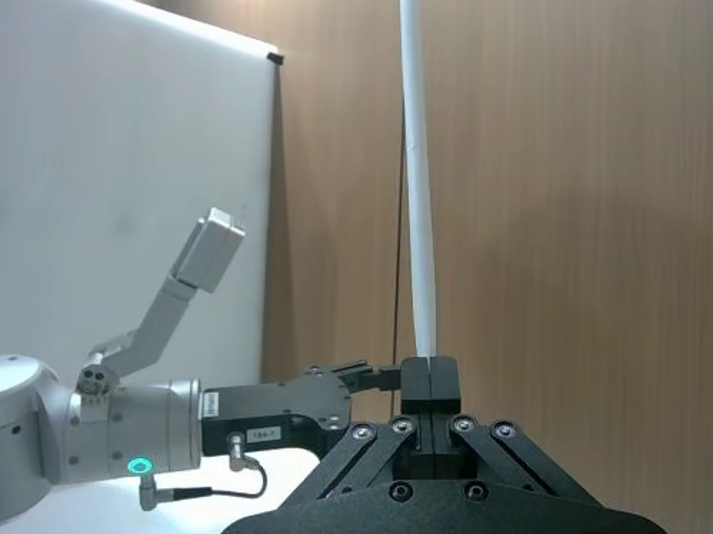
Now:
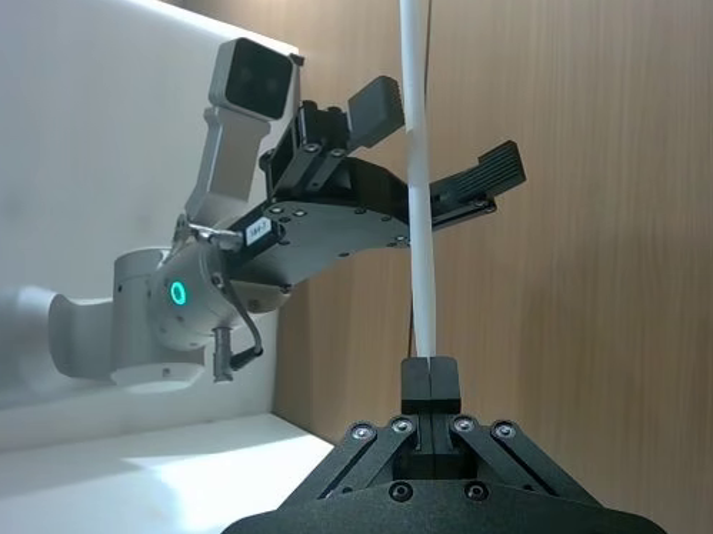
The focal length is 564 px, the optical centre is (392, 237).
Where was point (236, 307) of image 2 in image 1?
moved
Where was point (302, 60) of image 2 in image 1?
[281, 59]
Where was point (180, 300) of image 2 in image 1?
moved
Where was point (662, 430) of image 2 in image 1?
[647, 415]
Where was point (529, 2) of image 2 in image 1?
out of view
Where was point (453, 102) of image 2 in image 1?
[434, 96]
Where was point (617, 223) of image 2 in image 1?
[599, 212]
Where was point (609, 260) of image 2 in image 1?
[591, 249]
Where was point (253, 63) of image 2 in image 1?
moved
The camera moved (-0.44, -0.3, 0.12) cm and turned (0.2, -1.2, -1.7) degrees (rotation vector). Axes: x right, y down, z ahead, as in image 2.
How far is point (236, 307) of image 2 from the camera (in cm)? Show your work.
In image 1: it moved, so can't triangulate
Depth ≈ 28.4 cm
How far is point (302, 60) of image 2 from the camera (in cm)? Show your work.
In image 1: (281, 59)
Lens distortion: small
With the camera's turn undone = (281, 59) rotated by (-0.2, 1.2, 1.7) degrees = (299, 59)
Shift in x = 299 - 302 = -3 px, too small to triangulate
Depth ≈ 105.2 cm
